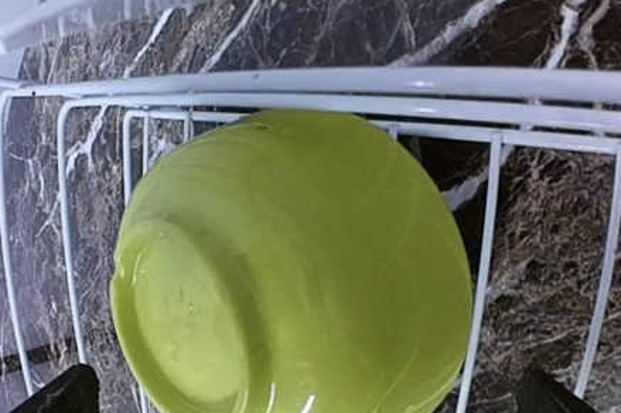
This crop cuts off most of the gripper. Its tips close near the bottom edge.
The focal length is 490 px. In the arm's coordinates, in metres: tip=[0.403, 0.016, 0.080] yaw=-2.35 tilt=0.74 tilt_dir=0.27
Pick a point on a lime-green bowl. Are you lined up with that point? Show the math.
Lime-green bowl: at (292, 286)
Where the gripper would land, going straight down: (307, 403)
Gap right in the picture ≈ -0.003 m
Gap up in the picture ≈ 0.026 m
Picture right, in the arm's axes = (cos(yaw), sin(yaw)) = (cos(-2.35), sin(-2.35)) = (-0.703, -0.711)
Picture up, in the arm's axes = (-sin(yaw), cos(yaw)) = (0.711, -0.703)
Move = gap right · picture right + gap up · picture up = -0.003 · (-0.703, -0.711) + 0.026 · (0.711, -0.703) = (0.021, -0.016) m
New position = tip + move = (0.403, 0.016) + (0.021, -0.016) = (0.424, 0.000) m
Distance to move = √(0.021² + (-0.016)²) = 0.026 m
Lined up (within 0.02 m)? 0.026 ≥ 0.02, so no
